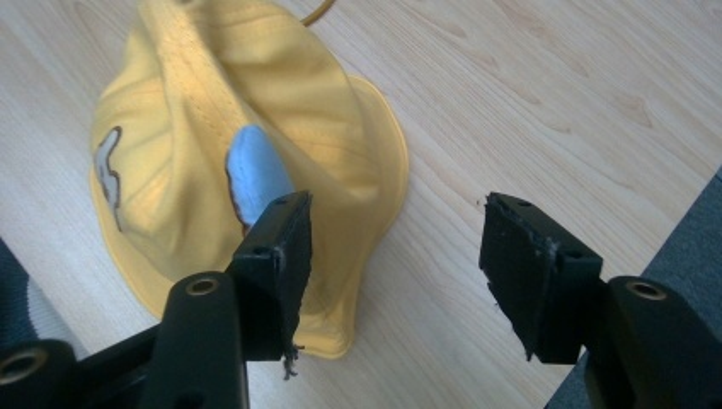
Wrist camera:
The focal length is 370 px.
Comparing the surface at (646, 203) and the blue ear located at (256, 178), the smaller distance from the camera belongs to the blue ear located at (256, 178).
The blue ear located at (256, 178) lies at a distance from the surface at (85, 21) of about 28 cm.
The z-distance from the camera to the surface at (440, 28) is 31 cm.
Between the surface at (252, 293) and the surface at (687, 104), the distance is 41 cm.
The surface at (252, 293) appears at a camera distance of 7 cm.
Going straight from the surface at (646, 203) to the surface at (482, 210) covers 14 cm.
